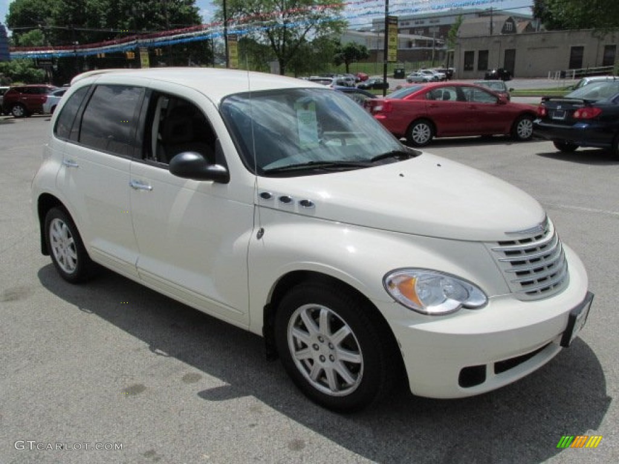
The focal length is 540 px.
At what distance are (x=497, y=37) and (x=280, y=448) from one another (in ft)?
251

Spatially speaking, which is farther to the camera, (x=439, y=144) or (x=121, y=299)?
(x=439, y=144)

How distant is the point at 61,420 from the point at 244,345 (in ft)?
4.05

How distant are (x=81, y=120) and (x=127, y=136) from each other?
775 millimetres

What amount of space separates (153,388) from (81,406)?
395mm

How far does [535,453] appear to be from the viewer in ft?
8.60

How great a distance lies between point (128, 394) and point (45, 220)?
2.38 meters

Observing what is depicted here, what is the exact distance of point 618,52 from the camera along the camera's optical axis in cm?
5016

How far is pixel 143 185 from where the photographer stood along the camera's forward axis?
3.68 m

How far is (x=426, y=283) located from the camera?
2.53 meters

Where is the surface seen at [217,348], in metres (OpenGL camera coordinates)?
(-0.63, -0.80, -3.71)

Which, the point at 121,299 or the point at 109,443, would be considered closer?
the point at 109,443

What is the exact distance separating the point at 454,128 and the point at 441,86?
43.4 inches

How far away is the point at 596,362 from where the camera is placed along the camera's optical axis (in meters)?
3.41

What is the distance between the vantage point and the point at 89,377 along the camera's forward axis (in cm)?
334

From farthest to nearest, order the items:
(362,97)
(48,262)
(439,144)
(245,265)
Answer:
(362,97) → (439,144) → (48,262) → (245,265)

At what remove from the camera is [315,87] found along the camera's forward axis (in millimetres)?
4059

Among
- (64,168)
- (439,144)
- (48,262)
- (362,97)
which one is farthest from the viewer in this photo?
(362,97)

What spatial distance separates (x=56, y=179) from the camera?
452 cm

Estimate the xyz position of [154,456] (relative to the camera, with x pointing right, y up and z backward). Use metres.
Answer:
(-0.76, -1.10, -2.65)

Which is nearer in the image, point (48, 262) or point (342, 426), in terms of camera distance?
point (342, 426)

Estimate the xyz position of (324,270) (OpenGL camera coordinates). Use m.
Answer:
(0.07, -0.19, -2.70)

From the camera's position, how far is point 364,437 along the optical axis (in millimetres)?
2744
